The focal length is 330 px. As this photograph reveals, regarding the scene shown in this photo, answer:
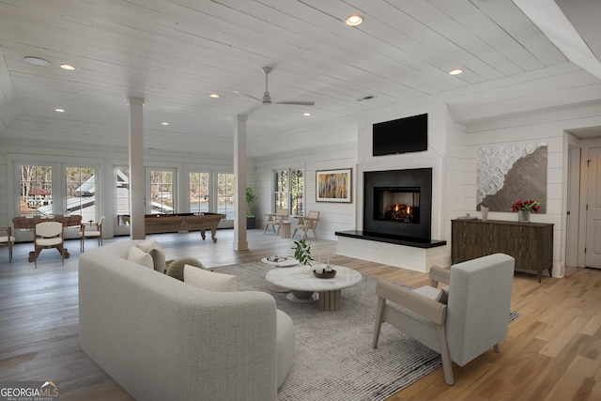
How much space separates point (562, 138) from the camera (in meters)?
4.98

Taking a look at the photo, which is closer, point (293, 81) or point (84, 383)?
point (84, 383)

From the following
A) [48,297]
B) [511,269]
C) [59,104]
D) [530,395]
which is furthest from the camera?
[59,104]

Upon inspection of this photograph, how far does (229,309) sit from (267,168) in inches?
410

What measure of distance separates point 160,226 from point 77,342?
15.7 ft

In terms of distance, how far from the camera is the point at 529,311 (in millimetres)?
3654

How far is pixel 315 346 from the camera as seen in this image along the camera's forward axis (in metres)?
2.80

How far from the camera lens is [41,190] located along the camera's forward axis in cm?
859

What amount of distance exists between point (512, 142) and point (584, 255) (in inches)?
94.1

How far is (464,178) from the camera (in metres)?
6.00

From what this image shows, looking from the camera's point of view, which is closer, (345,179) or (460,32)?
(460,32)

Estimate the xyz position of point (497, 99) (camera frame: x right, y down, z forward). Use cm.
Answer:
(303, -156, 501)

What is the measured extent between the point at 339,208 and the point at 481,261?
21.9 feet

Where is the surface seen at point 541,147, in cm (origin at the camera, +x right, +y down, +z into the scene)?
(383, -84, 517)

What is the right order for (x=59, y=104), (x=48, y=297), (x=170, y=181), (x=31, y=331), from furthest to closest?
(x=170, y=181), (x=59, y=104), (x=48, y=297), (x=31, y=331)

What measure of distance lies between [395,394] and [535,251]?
3.87m

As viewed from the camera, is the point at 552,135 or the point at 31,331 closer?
the point at 31,331

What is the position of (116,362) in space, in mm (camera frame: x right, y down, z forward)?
(-1254, 1109, 2223)

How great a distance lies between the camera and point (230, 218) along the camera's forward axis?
39.3ft

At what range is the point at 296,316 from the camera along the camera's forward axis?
3469 millimetres

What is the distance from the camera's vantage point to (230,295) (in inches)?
64.6

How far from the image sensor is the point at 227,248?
298 inches

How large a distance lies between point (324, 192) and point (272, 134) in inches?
88.2
